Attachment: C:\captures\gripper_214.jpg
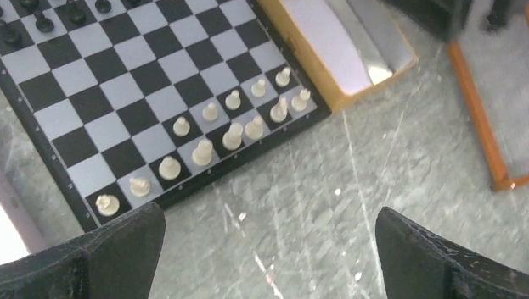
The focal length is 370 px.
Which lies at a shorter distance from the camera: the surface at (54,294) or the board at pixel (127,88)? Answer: surface at (54,294)
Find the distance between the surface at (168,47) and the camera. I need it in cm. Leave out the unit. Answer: 40.4
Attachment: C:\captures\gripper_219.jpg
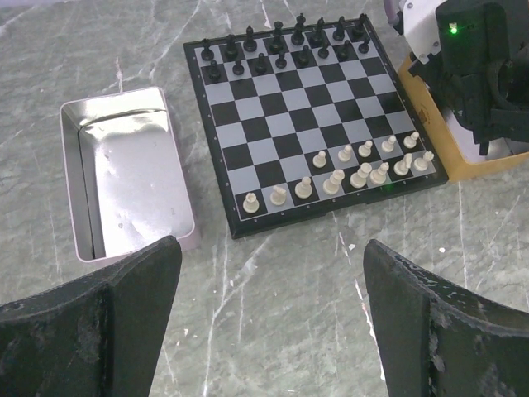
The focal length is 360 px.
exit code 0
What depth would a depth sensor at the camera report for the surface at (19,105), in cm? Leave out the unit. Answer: 46.7
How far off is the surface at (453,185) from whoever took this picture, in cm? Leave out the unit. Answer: 45.4
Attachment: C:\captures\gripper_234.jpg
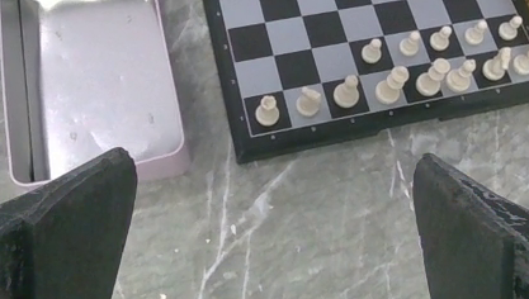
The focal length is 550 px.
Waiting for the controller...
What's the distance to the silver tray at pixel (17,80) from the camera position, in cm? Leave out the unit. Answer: 42.0
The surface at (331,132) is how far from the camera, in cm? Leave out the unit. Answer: 42.3
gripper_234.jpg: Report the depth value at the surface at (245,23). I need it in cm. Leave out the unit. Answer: 44.8
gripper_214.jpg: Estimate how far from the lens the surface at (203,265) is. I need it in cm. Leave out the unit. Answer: 36.0
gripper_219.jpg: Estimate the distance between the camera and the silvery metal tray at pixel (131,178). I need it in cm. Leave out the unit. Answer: 43.5
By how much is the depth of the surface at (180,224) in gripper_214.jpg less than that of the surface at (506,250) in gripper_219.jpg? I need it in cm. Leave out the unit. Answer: 5.6
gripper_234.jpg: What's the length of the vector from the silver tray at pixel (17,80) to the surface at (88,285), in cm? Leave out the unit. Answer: 34.5
